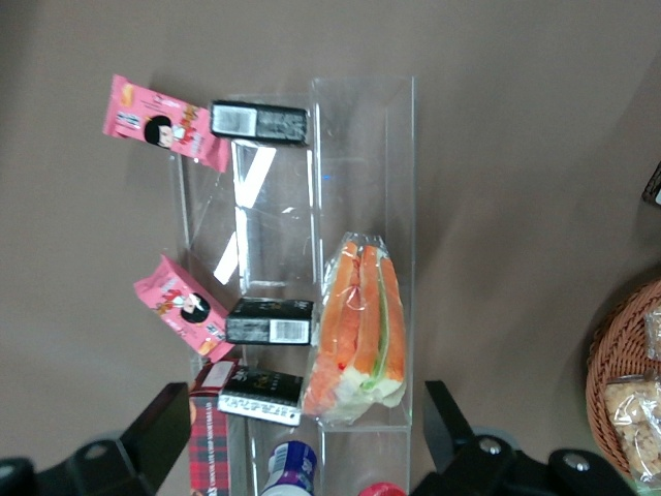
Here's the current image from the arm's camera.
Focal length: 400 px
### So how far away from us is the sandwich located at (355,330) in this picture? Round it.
9 inches

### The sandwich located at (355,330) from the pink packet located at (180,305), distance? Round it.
10 inches

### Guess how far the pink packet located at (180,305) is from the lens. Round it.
16 inches

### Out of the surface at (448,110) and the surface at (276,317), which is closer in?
The surface at (276,317)

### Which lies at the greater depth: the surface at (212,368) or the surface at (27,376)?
The surface at (27,376)

